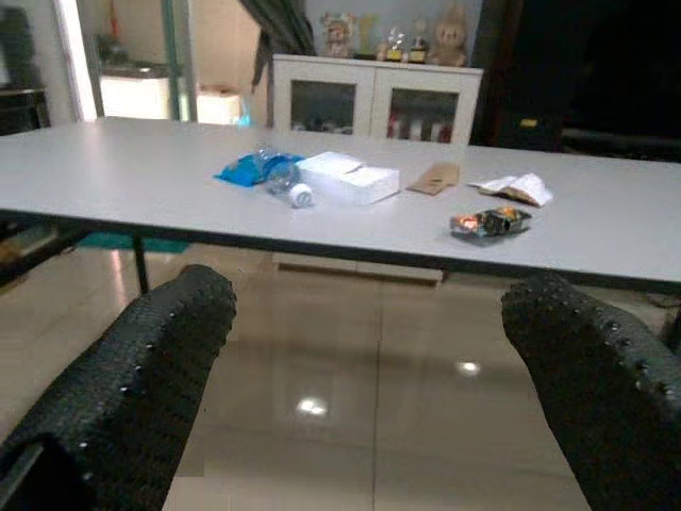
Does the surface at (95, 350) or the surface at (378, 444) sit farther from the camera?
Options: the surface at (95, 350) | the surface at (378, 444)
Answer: the surface at (378, 444)
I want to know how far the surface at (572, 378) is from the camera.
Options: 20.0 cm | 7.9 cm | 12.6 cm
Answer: 7.9 cm
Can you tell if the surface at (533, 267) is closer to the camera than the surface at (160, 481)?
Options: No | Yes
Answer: No
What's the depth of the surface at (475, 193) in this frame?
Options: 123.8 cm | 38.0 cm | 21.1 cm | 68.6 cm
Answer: 68.6 cm
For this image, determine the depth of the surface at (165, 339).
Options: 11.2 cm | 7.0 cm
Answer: 7.0 cm
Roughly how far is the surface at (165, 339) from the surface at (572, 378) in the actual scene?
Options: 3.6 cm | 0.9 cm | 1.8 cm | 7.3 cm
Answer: 7.3 cm
